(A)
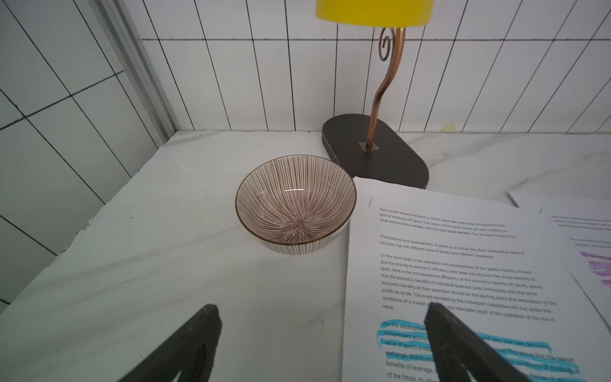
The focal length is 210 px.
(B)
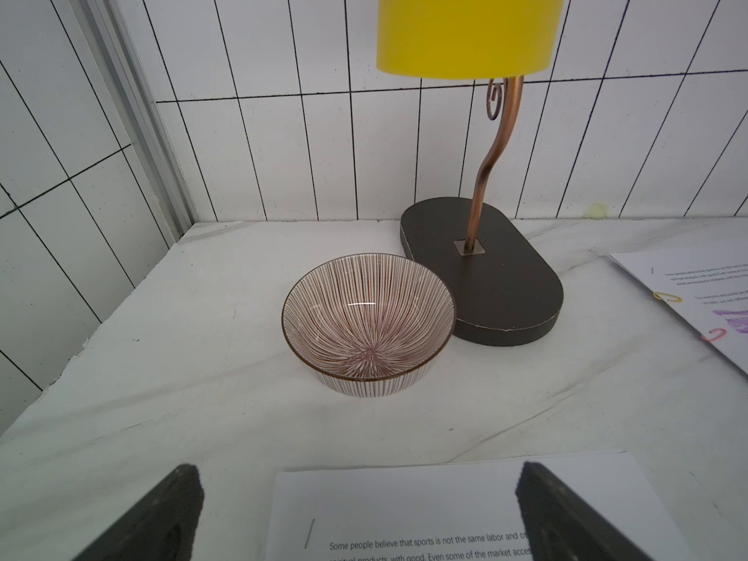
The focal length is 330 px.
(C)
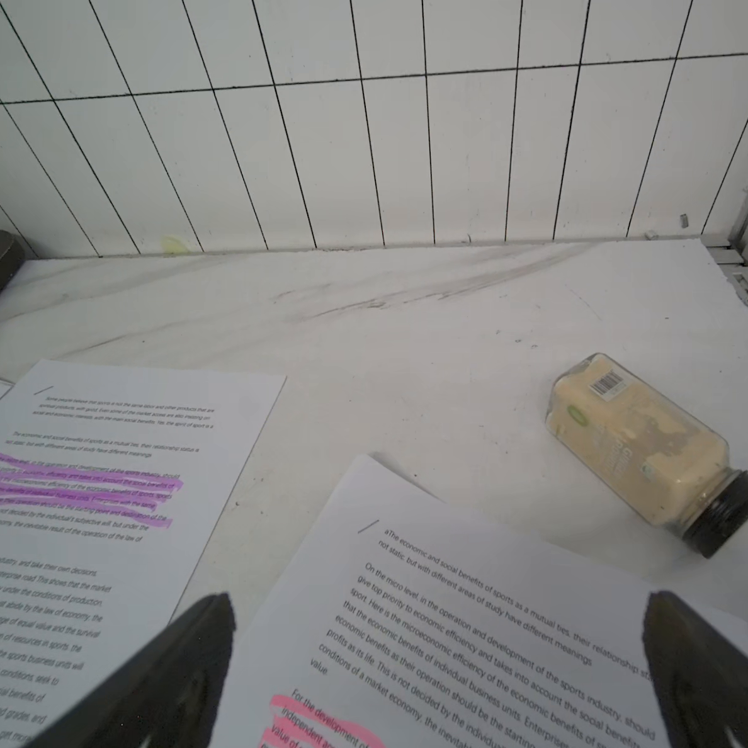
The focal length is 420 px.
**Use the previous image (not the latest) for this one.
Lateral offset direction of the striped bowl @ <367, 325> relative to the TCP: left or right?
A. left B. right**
B. right

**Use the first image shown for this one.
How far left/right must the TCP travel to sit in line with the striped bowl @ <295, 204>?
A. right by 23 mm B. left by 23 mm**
B. left by 23 mm

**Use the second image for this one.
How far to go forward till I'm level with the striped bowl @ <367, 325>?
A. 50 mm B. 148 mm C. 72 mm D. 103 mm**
B. 148 mm

